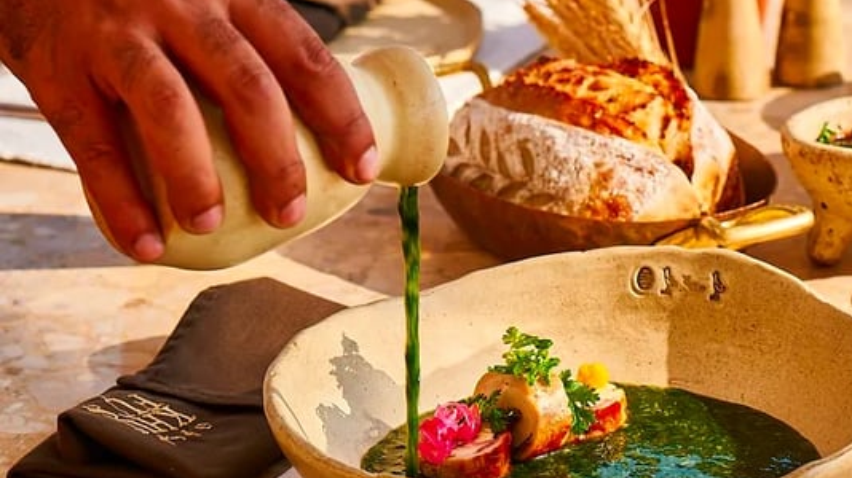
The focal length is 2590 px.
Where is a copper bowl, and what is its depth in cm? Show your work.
Position in the image: (591, 235)
Endpoints: (457, 222), (811, 212)
Apparent size = sqrt((811 - 457)^2 + (222 - 212)^2) = 354 px
Actual size ≈ 18.8 cm
Depth = focal length * actual size / apparent size = 2590 * 18.8 / 354 = 137.5 cm
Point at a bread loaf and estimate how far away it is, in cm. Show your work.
Position in the image: (595, 142)
Endpoints: (452, 126), (733, 155)
Apparent size = sqrt((733 - 452)^2 + (155 - 126)^2) = 282 px
Actual size ≈ 15.2 cm
Depth = focal length * actual size / apparent size = 2590 * 15.2 / 282 = 139.6 cm
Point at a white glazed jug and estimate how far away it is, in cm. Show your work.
Position in the image: (326, 193)
Endpoints: (109, 238), (441, 94)
Apparent size = sqrt((441 - 109)^2 + (238 - 94)^2) = 362 px
Actual size ≈ 14.6 cm
Depth = focal length * actual size / apparent size = 2590 * 14.6 / 362 = 104.5 cm
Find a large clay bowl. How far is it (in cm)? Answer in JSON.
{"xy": [639, 343], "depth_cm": 127.5}
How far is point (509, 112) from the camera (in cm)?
141.3
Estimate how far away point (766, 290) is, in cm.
125.1
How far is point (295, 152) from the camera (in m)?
1.005
